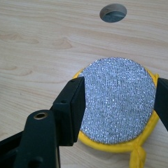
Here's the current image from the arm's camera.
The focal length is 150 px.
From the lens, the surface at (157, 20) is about 23.6 cm away.
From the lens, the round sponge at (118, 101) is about 16.6 cm away.
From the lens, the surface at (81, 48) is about 25.4 cm away.
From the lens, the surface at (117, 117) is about 15.9 cm away.
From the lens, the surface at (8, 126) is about 23.0 cm away.
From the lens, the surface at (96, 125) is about 16.2 cm away.
